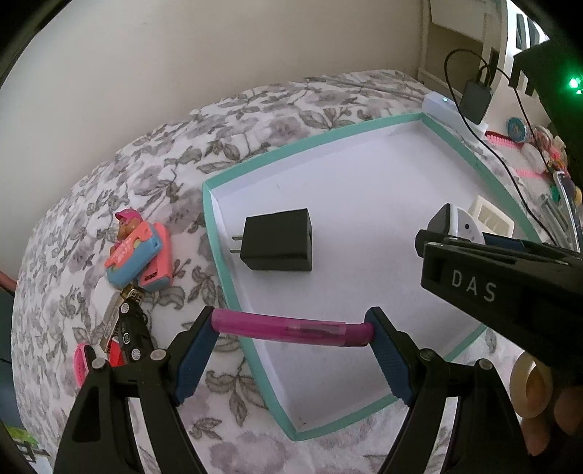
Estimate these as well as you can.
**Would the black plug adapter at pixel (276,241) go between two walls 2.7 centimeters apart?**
no

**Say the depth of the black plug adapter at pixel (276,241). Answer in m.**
0.162 meters

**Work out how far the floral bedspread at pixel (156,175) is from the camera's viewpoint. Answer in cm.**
27.7 centimeters

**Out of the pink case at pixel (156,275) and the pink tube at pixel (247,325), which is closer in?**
the pink tube

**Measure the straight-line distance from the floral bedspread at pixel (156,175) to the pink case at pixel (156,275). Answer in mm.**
185 millimeters

